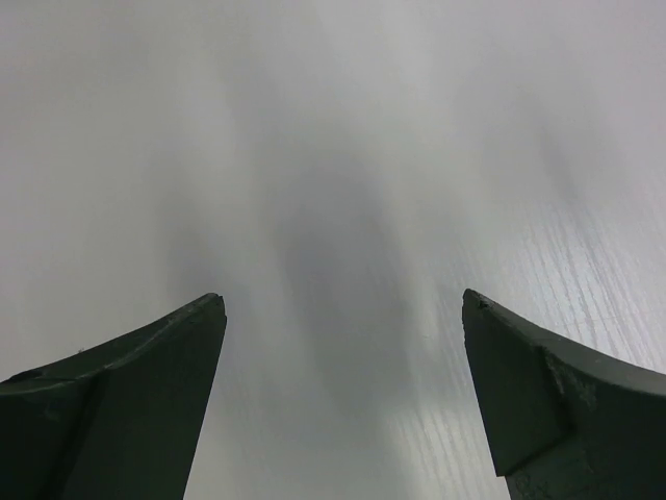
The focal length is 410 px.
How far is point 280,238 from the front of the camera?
7.82 inches

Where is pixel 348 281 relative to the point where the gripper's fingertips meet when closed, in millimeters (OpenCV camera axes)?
(4, -4, 44)

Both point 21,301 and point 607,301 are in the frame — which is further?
point 21,301

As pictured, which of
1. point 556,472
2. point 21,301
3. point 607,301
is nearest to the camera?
point 556,472

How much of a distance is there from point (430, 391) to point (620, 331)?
0.292 feet

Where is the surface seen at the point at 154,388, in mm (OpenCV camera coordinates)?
(-43, 32, 95)

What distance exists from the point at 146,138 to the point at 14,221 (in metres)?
0.08

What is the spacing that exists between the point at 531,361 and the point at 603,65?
0.17 m

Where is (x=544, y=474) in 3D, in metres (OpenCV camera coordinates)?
(0.044, 0.048, 0.086)

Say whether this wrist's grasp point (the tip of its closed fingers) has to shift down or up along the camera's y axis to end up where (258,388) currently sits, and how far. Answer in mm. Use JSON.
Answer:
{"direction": "down", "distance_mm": 46}

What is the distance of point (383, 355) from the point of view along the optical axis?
0.618ft

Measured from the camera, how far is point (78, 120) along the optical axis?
0.707ft

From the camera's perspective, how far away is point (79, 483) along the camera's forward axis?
72 millimetres

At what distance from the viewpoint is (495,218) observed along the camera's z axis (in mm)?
190

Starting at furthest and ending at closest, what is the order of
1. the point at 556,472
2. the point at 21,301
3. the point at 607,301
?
1. the point at 21,301
2. the point at 607,301
3. the point at 556,472

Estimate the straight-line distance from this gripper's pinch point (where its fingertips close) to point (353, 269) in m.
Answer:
0.05

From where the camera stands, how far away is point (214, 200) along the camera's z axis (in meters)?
0.20

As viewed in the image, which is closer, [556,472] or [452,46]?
[556,472]

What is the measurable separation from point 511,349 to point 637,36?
0.18 m

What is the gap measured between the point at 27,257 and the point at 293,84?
16.5 centimetres

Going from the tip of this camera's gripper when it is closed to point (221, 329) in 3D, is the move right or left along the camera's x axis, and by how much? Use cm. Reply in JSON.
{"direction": "left", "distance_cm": 4.3}

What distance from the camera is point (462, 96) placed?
0.20m

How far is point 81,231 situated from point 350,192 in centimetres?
14.0

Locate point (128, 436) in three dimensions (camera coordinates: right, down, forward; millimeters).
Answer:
(-44, 39, 84)

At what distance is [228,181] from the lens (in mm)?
204

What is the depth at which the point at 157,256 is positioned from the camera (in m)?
0.20

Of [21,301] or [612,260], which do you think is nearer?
[612,260]
